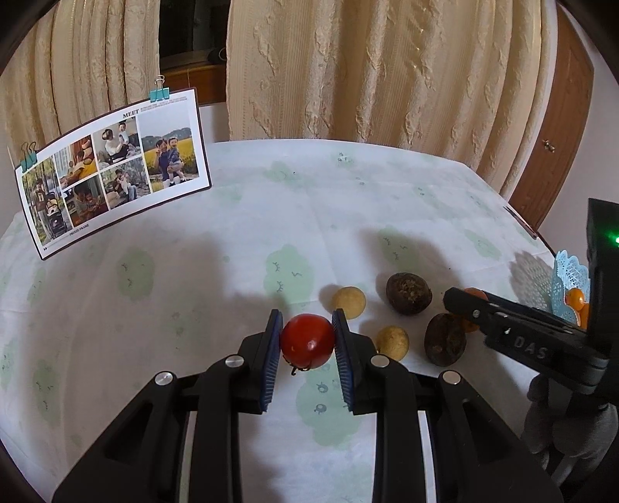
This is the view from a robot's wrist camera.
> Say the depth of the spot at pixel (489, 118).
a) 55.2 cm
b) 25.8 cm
a
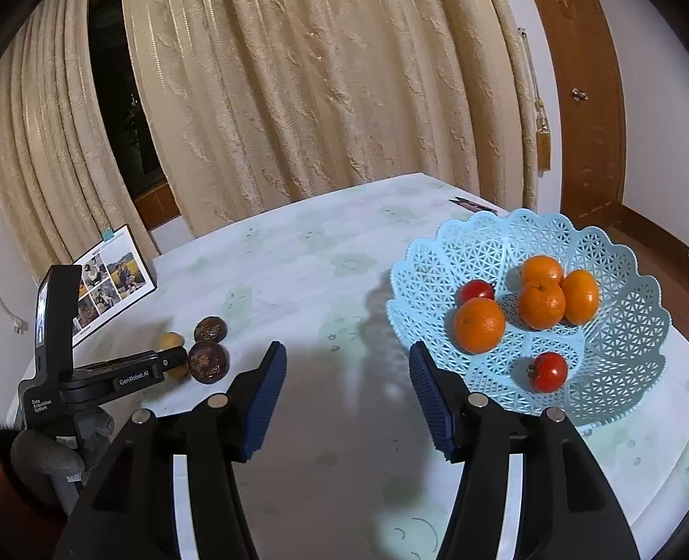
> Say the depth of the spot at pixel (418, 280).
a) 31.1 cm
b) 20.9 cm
b
